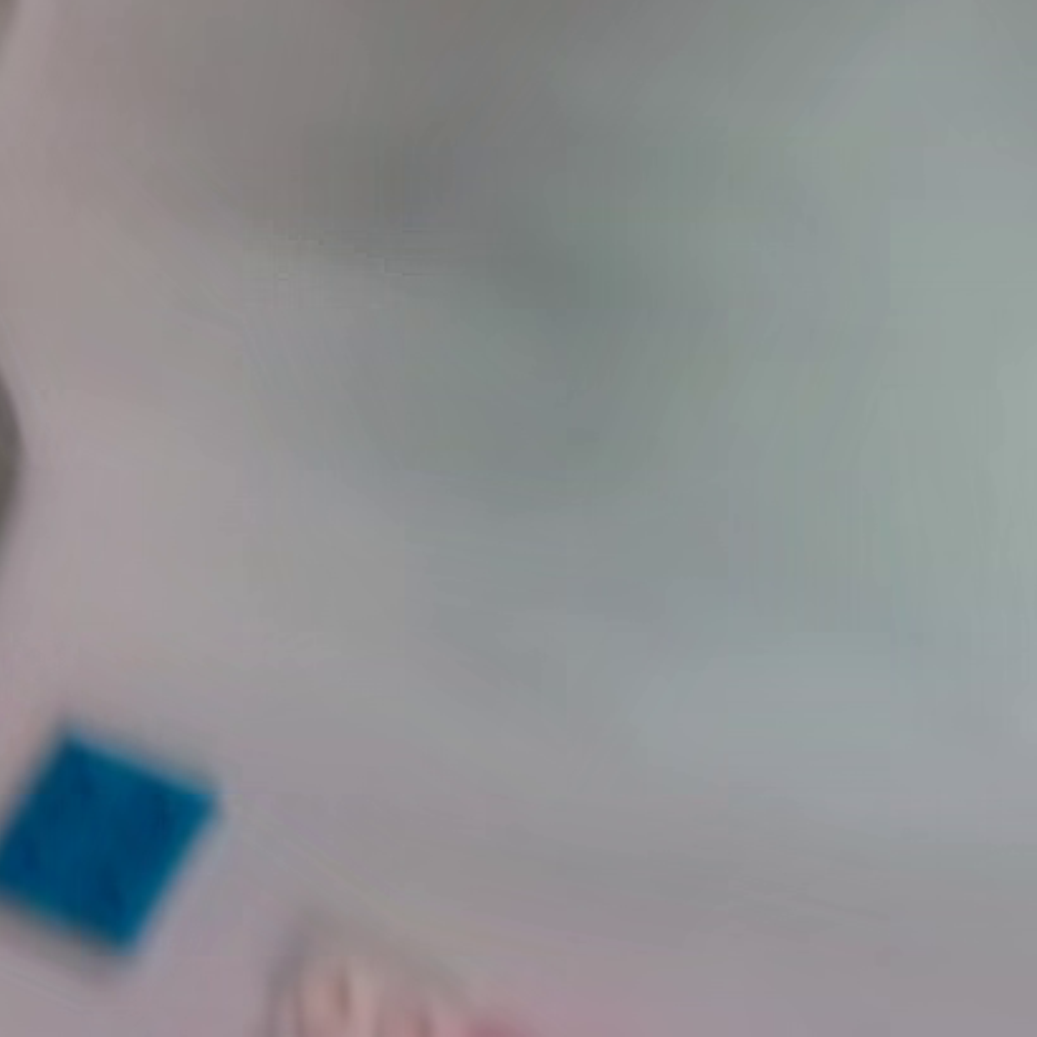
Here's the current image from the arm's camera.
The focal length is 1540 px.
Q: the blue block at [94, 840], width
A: About 3.5 cm, judging by the image.
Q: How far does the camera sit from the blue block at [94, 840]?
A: Close to 27.4 cm.
